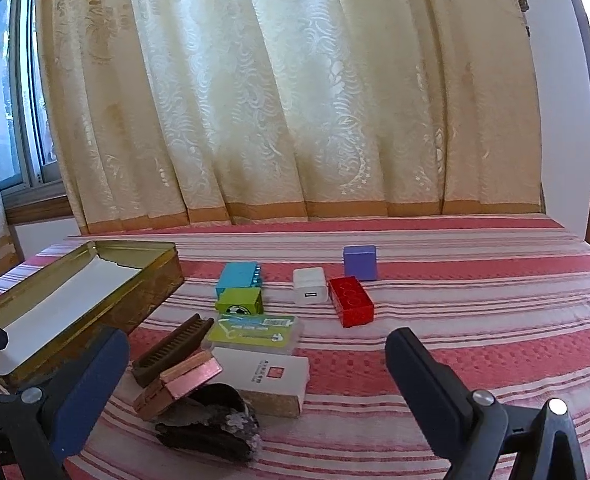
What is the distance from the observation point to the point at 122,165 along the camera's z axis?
1.941 feet

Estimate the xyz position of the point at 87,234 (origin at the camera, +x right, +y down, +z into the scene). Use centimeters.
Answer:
(-53.6, -1.5, 68.2)

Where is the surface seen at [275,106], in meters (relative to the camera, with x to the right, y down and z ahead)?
(-0.029, -0.232, 0.510)

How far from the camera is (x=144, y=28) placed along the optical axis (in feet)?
1.469

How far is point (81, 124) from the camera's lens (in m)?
0.541

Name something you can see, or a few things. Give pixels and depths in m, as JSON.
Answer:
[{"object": "dark rock", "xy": [212, 428], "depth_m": 0.160}, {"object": "white box", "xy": [273, 380], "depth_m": 0.204}]

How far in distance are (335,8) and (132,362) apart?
0.586 metres

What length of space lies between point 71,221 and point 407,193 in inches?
34.12

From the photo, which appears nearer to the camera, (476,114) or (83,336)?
(83,336)

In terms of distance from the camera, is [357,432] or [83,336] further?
[83,336]

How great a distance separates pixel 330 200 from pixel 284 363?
411mm

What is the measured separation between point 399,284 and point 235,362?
21.7 centimetres

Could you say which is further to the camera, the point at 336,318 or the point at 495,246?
the point at 495,246

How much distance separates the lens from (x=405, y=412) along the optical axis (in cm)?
19.0

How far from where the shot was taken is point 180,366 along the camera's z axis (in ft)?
0.553

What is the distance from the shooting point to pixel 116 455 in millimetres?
155

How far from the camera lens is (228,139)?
56.7 centimetres

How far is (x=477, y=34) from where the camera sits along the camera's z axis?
394mm
